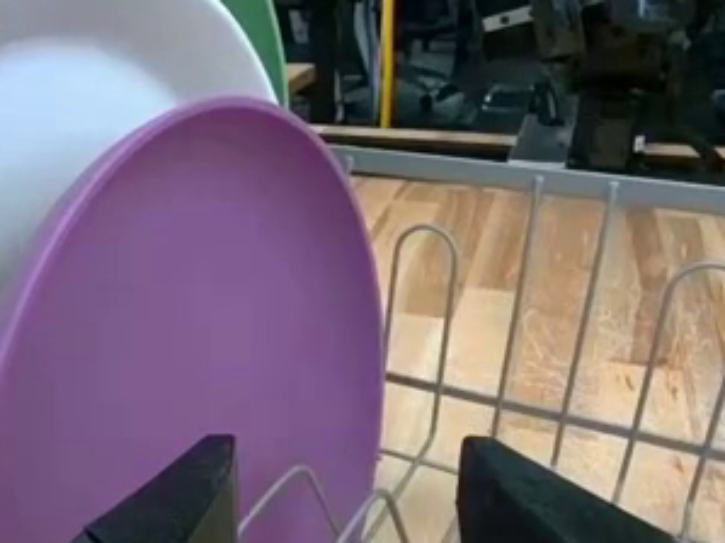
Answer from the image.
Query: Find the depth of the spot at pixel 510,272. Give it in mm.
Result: 517 mm.
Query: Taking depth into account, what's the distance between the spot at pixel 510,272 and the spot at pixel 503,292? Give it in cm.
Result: 2.8 cm.
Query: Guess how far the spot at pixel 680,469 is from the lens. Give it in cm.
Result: 34.8 cm.
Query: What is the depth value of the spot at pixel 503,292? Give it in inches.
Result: 19.4 in.
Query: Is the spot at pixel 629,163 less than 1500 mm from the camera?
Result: Yes.
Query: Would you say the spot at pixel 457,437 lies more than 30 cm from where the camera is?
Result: Yes.
